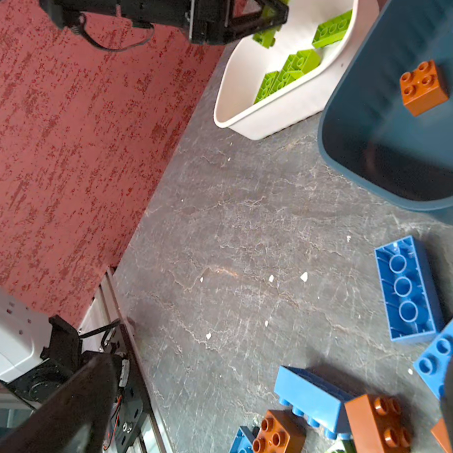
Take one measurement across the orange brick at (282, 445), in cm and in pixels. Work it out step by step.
True size ≈ 3.8 cm
Edges: (256, 437), (301, 451)
Size in pixels = √((301 - 256)² + (451 - 437)²) = 47 px
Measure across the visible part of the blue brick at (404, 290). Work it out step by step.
True size ≈ 3.5 cm
Edges: (383, 295), (434, 285)
Size in pixels = √((434 - 383)² + (295 - 285)²) = 52 px
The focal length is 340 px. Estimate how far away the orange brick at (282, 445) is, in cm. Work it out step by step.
Depth = focal length × true size / size in pixels = 340 × 3.8 / 47 = 27.5 cm
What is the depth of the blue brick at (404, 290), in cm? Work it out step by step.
Depth = focal length × true size / size in pixels = 340 × 3.5 / 52 = 22.9 cm
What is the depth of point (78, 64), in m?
0.666
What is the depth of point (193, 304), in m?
0.463
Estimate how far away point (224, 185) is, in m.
0.525
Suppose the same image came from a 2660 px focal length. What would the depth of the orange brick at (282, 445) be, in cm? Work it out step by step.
Depth = focal length × true size / size in pixels = 2660 × 3.8 / 47 = 215.1 cm
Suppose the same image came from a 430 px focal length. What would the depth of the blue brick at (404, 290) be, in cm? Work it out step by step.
Depth = focal length × true size / size in pixels = 430 × 3.5 / 52 = 28.9 cm
